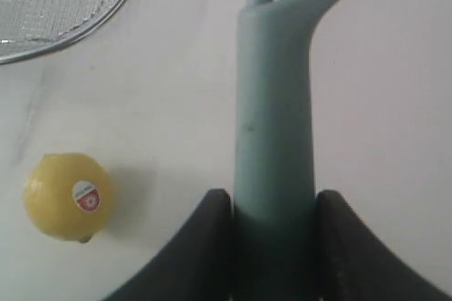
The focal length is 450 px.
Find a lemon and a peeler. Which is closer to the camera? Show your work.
Lemon: at (67, 195), depth ~ 30.6 cm
Peeler: at (274, 127), depth ~ 10.6 cm
Comparison: 10.6 < 30.6
Closer: peeler
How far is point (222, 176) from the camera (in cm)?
36.3
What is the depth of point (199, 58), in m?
0.390
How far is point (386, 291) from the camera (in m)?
0.072
